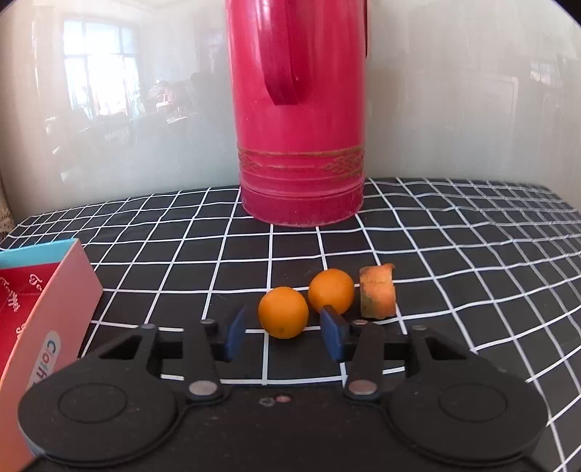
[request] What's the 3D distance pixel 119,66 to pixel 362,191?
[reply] approximately 0.396 m
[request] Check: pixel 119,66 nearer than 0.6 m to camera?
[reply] yes
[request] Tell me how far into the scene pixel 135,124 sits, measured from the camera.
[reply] approximately 0.336 m
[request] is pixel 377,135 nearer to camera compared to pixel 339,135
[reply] no
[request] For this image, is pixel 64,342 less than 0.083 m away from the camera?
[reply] no
